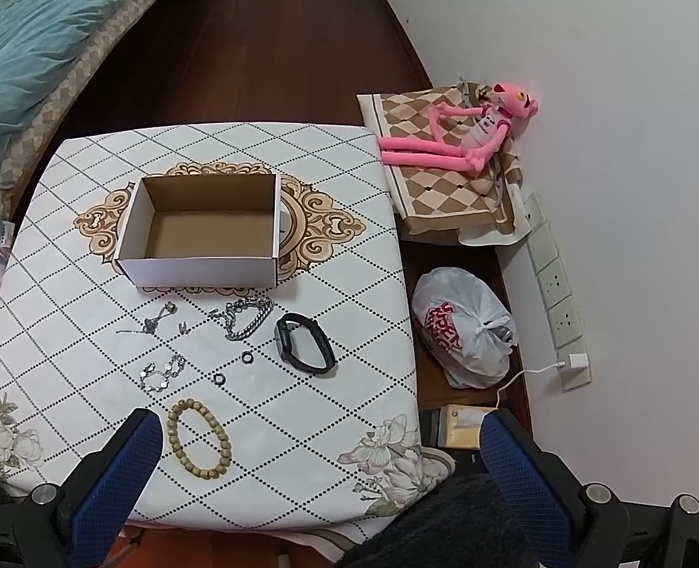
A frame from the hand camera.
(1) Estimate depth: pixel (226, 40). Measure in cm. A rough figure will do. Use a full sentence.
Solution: Pixel (226, 40) is at a depth of 145 centimeters.
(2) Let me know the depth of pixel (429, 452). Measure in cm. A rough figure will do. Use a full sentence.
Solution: Along the camera's viewing axis, pixel (429, 452) is 51 centimeters out.
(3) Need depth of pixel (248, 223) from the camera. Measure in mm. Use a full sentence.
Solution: Pixel (248, 223) appears at a camera distance of 474 millimeters.
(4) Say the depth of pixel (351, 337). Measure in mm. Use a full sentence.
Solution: The depth of pixel (351, 337) is 430 millimeters.
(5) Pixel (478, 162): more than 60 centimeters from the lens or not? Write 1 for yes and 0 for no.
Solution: 1
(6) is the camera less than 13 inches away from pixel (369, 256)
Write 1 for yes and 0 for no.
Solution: 0
